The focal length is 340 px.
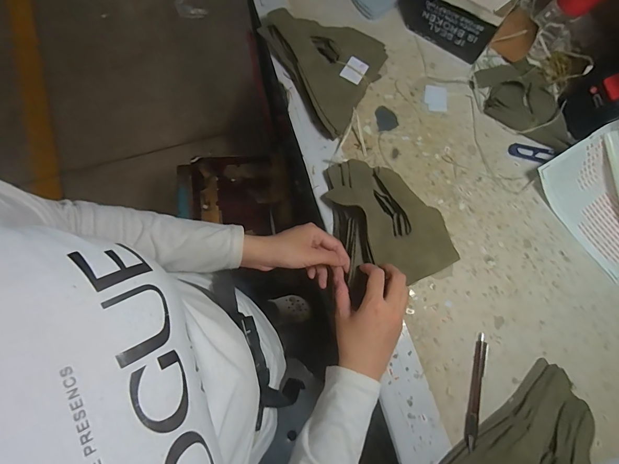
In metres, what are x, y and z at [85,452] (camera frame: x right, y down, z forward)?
(-0.097, 0.096, 0.149)

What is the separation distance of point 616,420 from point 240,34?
175.2 cm

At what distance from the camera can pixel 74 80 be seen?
1.61m

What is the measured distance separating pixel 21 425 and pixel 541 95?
69.9cm

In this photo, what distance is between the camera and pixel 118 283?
0.632 feet

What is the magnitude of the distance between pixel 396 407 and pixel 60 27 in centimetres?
206.9

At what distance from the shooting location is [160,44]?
1.63 metres

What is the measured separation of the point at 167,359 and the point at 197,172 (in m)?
0.70

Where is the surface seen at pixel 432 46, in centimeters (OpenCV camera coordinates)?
(20.3, -30.7, 57.0)

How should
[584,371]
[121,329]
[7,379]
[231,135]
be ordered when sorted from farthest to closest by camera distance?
[231,135] > [584,371] > [121,329] > [7,379]

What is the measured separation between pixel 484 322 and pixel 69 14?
2065 mm

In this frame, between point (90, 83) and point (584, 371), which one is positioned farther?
point (90, 83)

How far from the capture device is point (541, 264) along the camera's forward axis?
0.51 metres

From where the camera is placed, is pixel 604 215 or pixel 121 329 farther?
pixel 604 215

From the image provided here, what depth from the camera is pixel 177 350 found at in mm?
207

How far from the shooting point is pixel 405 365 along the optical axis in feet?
1.54

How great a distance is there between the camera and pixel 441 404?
463 millimetres

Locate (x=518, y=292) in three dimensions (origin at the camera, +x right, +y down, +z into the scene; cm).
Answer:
(30.0, 8.7, 49.4)

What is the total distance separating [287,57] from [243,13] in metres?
1.25

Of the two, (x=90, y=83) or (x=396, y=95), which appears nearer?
(x=396, y=95)

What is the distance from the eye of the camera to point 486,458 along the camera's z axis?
0.43m

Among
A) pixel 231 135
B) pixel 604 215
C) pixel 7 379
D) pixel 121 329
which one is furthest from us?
pixel 231 135

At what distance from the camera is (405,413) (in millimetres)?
458
